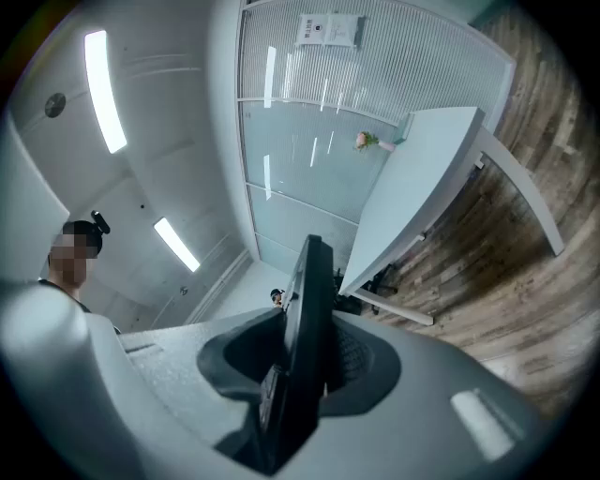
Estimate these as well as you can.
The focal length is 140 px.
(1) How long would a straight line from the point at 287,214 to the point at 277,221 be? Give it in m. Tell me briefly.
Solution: Approximately 0.28 metres.
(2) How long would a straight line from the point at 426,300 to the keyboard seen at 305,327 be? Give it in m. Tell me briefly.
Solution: Approximately 1.38 metres.
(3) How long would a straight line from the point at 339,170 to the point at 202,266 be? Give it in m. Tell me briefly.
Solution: Approximately 3.35 metres.
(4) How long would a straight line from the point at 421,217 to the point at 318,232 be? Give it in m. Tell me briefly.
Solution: Approximately 1.68 metres.
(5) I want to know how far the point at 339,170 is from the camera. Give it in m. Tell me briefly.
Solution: Estimated at 1.28 metres.
